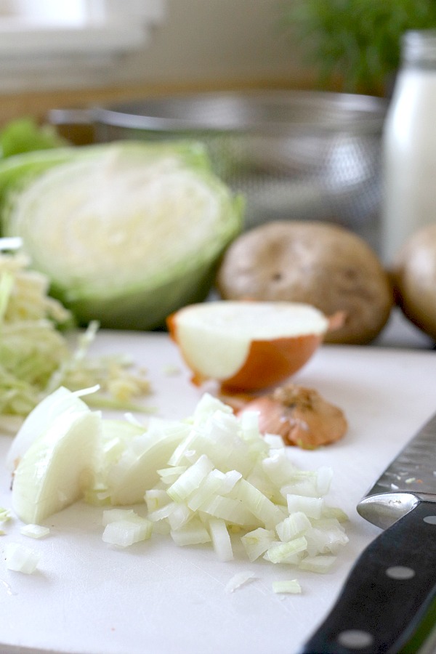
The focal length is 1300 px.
Q: how long is the thing, the brown potato seen at (312, 275)
A: 0.093 meters
Q: Say how far the sliced onion wedge seen at (247, 341) is from the papery onion skin seen at (298, 417).
A: 0.058 meters
Q: Which object has the greater depth, the brown potato seen at (312, 275) or the papery onion skin seen at (298, 417)?
A: the brown potato
Q: If I drew a straight line from the stainless steel bowl seen at (267, 146) to the brown potato seen at (312, 275), how long would it be?
A: 0.136 meters
